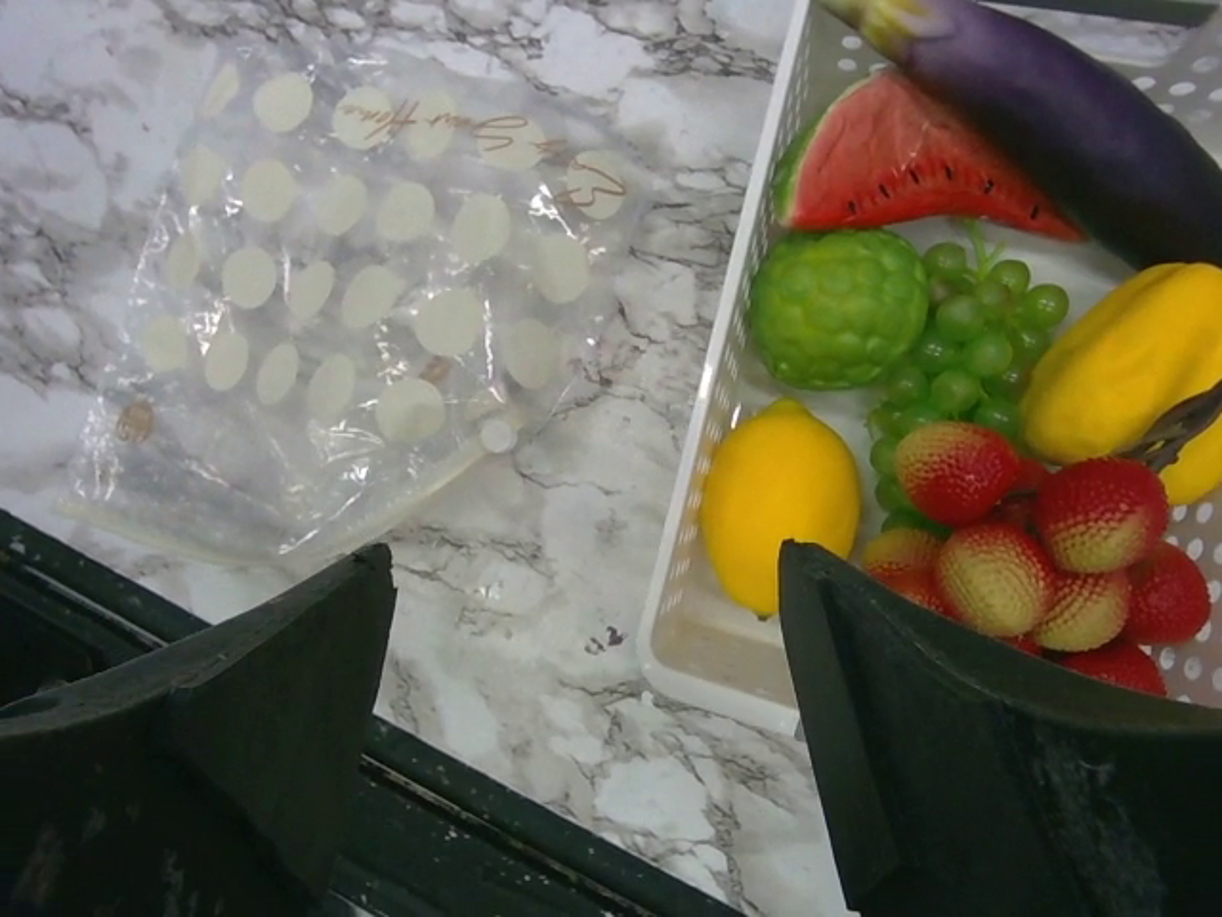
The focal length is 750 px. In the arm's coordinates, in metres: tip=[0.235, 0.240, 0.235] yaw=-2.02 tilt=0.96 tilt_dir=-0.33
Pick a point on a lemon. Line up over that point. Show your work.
Lemon: pixel (783, 478)
Going straight down, the gripper lands at: (666, 544)
Error right in the image ~ 0.045 m
Error up in the image ~ 0.025 m
Image right, in the arm's axes = (cos(yaw), sin(yaw)) = (cos(-2.02), sin(-2.02)) = (-0.434, -0.901)
Image up, in the arm's axes = (-sin(yaw), cos(yaw)) = (0.901, -0.434)
Move = error right * image right + error up * image up = 0.045 * (-0.434, -0.901) + 0.025 * (0.901, -0.434) = (0.003, -0.051) m
Goal = tip + move = (0.235, 0.240) + (0.003, -0.051) = (0.238, 0.189) m
Distance to move = sqrt(0.003**2 + (-0.051)**2) = 0.051 m
Lined up to begin with (within 0.02 m)? 0.051 >= 0.02, so no
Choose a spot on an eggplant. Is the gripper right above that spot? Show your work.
Eggplant: pixel (1117, 163)
Going straight down, the gripper lands at: (666, 544)
Error right in the image ~ 0.172 m
Error up in the image ~ 0.139 m
Image right, in the arm's axes = (cos(yaw), sin(yaw)) = (cos(-2.02), sin(-2.02)) = (-0.434, -0.901)
Image up, in the arm's axes = (-sin(yaw), cos(yaw)) = (0.901, -0.434)
Move = error right * image right + error up * image up = 0.172 * (-0.434, -0.901) + 0.139 * (0.901, -0.434) = (0.051, -0.215) m
Goal = tip + move = (0.235, 0.240) + (0.051, -0.215) = (0.286, 0.025) m
Distance to move = sqrt(0.051**2 + (-0.215)**2) = 0.221 m
Lined up (within 0.02 m)? 0.221 >= 0.02, so no
